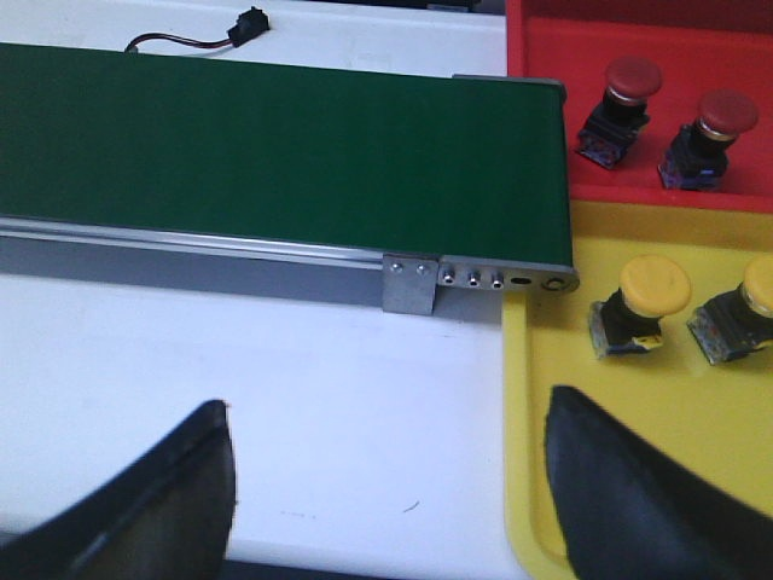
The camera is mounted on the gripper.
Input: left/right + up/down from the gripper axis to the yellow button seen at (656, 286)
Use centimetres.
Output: right 14.5cm / down 5.0cm
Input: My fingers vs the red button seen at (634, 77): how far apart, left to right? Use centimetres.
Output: right 16.6cm
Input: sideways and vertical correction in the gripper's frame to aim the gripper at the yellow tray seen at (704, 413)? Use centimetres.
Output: right 19.2cm / down 13.6cm
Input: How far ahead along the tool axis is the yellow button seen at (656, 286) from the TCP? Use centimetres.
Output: 20.8cm
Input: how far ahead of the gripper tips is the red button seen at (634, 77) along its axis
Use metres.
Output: 0.333m
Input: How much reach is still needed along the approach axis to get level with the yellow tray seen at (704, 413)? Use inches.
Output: 8.5in
